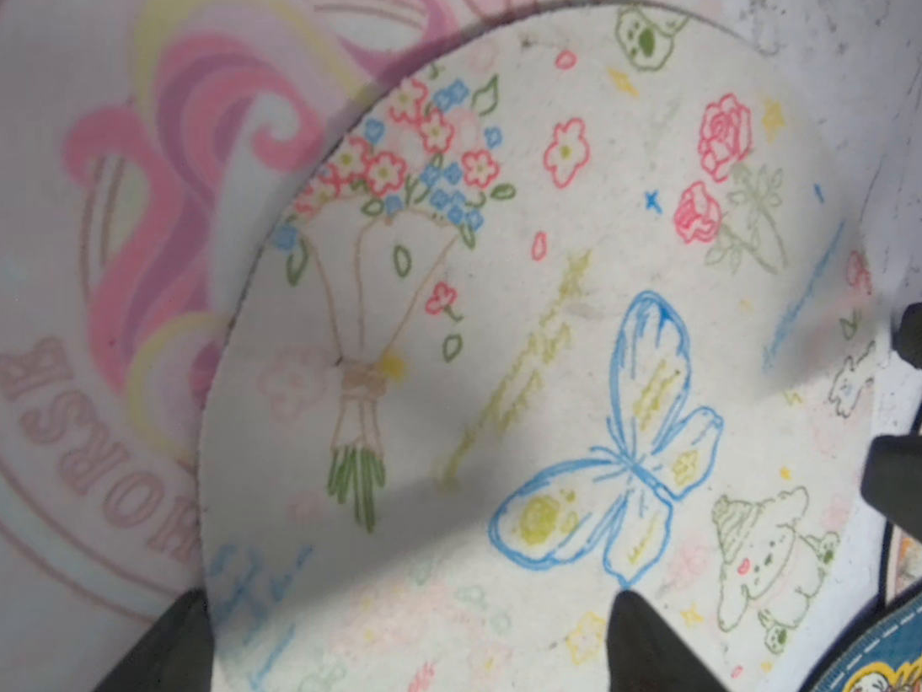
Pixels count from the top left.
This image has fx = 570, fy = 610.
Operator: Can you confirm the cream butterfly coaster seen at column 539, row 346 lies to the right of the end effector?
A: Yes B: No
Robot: A: Yes
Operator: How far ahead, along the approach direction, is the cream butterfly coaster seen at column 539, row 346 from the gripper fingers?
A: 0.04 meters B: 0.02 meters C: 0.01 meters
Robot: A: 0.04 meters
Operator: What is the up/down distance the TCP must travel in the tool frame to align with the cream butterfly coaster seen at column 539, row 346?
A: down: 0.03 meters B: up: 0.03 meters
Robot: B: up: 0.03 meters
